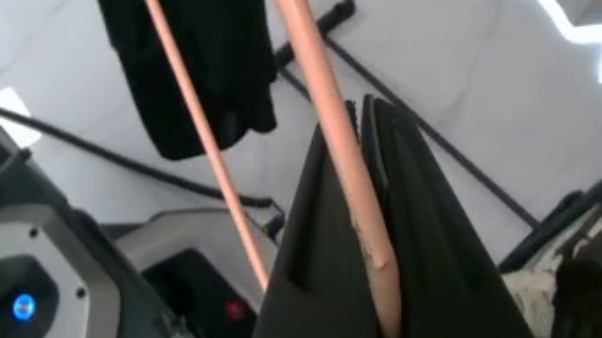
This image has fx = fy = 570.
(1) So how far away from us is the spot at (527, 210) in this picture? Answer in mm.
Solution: 1284mm, roughly.
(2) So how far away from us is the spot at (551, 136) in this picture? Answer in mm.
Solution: 1339mm, roughly.
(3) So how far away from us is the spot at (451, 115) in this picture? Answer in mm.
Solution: 1379mm, roughly.
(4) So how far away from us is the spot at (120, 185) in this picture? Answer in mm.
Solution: 1315mm, roughly.
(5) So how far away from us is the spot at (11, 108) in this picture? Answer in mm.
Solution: 1393mm, roughly.
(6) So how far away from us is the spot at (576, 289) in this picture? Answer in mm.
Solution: 1143mm, roughly.
